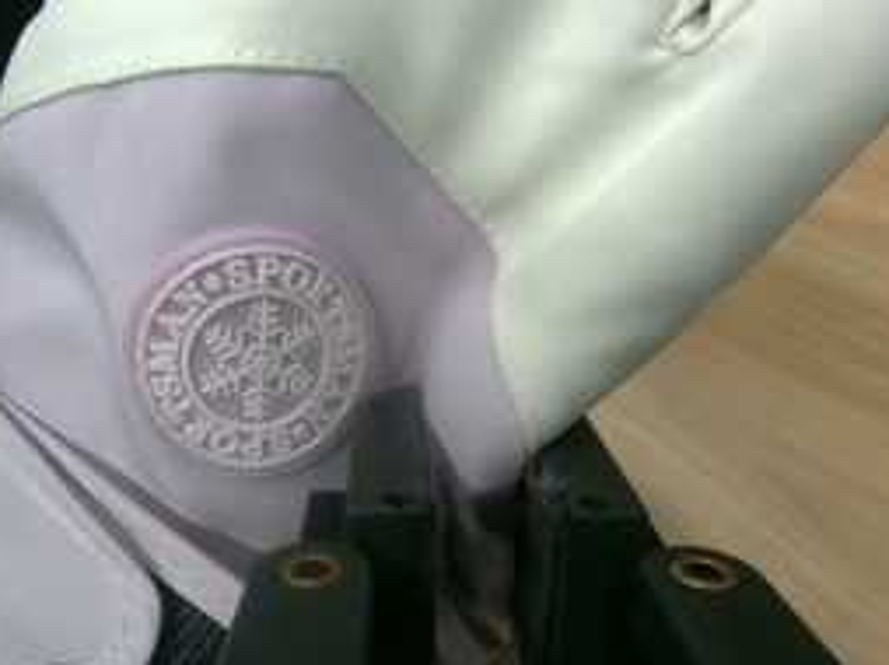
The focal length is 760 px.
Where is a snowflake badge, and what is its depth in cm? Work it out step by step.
Pixel: (250, 351)
Edges: (172, 438), (335, 275)
Apparent span = sqrt((335 - 172)^2 + (438 - 275)^2) = 231 px
Real span: about 2.6 cm
Depth = focal length * real span / apparent span = 760 * 2.6 / 231 = 8.6 cm
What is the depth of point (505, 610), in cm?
9.4
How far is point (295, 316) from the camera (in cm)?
8.5
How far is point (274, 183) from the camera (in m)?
0.081
